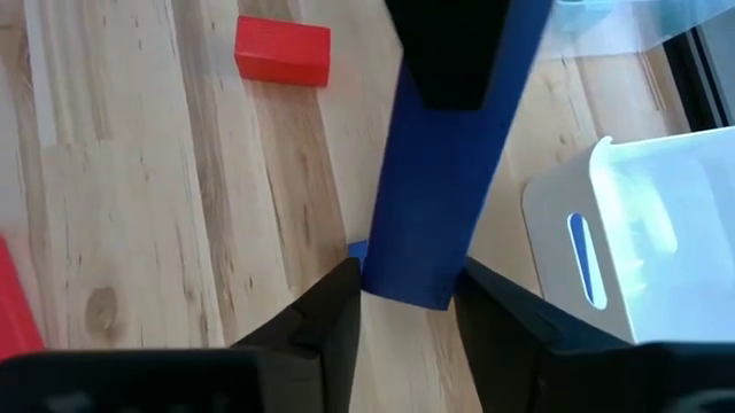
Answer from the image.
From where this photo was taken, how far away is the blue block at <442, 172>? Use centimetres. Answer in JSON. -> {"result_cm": 8.5}
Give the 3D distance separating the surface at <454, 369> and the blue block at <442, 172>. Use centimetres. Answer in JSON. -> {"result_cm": 21.1}
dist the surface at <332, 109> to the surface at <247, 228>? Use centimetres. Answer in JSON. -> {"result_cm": 10.2}
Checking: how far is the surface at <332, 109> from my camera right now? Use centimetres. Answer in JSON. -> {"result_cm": 26.6}
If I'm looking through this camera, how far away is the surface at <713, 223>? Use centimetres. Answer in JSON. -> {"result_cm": 31.0}
